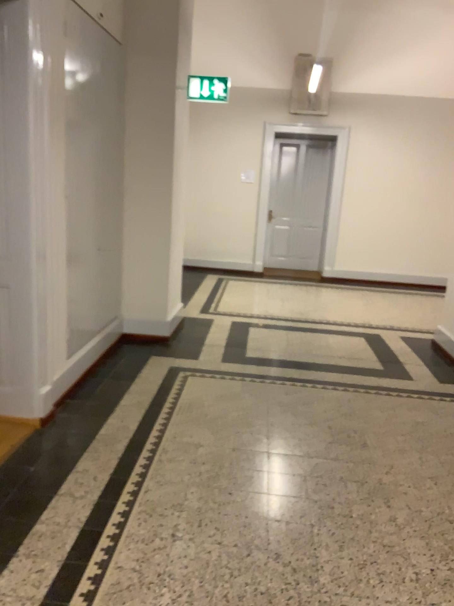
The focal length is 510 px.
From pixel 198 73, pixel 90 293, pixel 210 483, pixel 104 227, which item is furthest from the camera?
pixel 198 73

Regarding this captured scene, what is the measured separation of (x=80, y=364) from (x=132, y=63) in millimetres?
2510

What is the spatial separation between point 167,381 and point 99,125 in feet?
6.35

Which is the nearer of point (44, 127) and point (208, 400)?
point (44, 127)

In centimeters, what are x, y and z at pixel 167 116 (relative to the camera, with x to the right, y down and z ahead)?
(-50, -155, 438)

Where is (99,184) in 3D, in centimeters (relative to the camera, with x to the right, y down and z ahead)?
(-95, -84, 381)

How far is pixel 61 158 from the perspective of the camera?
9.57ft

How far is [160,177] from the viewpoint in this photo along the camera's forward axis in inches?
175

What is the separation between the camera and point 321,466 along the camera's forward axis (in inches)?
109

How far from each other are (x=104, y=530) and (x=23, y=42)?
2432mm

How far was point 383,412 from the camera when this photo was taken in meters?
3.53

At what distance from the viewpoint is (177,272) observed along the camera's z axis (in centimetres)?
492

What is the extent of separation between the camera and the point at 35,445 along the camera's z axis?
2.80 m

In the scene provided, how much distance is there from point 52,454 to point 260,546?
1242 millimetres

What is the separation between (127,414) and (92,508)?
95 centimetres

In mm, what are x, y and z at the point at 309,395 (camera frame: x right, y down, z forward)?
(614, 726, 3732)

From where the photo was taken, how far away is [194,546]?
2113 millimetres

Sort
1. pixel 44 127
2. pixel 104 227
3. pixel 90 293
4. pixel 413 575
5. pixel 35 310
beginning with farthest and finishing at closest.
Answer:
pixel 104 227
pixel 90 293
pixel 35 310
pixel 44 127
pixel 413 575

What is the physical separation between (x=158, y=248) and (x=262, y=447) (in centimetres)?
224

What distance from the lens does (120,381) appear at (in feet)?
12.3

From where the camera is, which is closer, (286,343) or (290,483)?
(290,483)

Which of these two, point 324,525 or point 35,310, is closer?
point 324,525

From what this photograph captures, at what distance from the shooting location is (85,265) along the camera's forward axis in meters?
3.64
